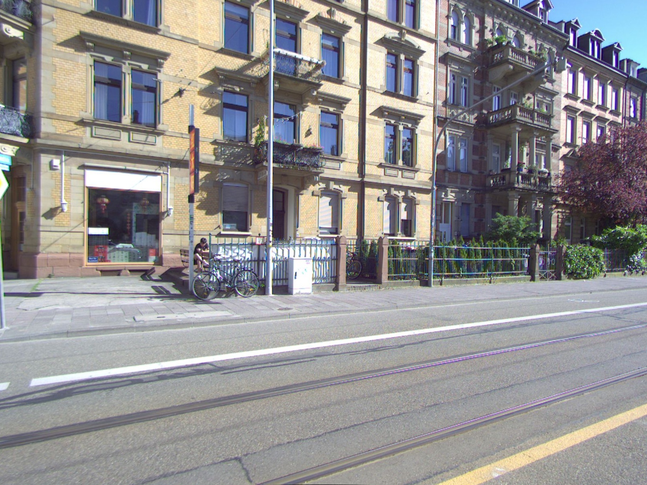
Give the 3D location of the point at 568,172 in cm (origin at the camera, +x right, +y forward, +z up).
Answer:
(1617, 2627, 440)

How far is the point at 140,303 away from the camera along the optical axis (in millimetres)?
8760

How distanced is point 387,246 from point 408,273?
4.42 ft

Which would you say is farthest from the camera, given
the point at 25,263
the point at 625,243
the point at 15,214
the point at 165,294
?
the point at 625,243

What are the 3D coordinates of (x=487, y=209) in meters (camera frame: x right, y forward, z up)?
(10.08, 24.57, 1.93)

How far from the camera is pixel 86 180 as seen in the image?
1384 centimetres

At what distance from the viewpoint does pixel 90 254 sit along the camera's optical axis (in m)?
14.0

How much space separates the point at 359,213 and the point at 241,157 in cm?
642

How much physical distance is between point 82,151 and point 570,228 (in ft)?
104

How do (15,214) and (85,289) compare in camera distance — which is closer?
(85,289)

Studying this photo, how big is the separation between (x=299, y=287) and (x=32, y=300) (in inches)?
245

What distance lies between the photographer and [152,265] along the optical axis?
48.7 feet

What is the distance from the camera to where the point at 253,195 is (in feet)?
56.3

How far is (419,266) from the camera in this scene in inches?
588

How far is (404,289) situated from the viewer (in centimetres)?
1210

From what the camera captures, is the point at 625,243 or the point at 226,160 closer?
the point at 226,160

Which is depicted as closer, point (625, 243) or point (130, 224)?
point (130, 224)

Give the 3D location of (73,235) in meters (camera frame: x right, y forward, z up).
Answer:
(-8.59, 13.68, 0.25)

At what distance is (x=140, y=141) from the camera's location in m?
14.7

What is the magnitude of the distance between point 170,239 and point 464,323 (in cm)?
1164

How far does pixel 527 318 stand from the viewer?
8.05 m

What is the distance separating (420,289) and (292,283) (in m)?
4.08

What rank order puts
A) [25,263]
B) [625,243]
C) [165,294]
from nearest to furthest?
[165,294]
[25,263]
[625,243]
